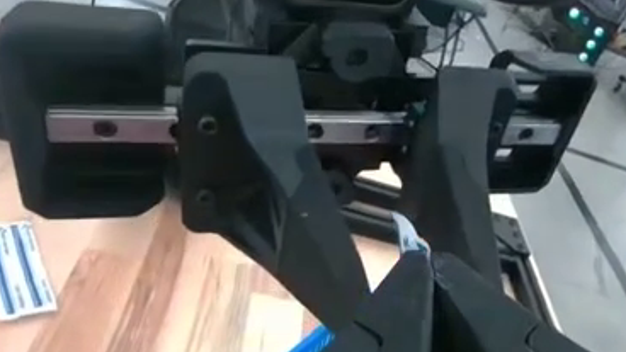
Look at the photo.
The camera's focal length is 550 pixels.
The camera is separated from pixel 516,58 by 17.9 cm.
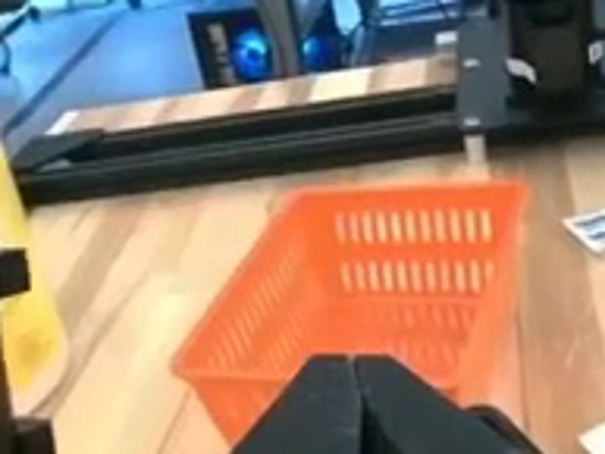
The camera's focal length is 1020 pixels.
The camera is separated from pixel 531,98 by 63.0 cm.
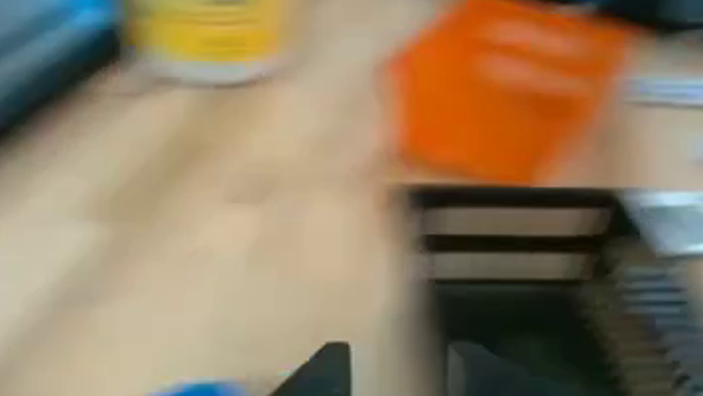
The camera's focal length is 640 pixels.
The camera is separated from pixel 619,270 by 29.2 cm.
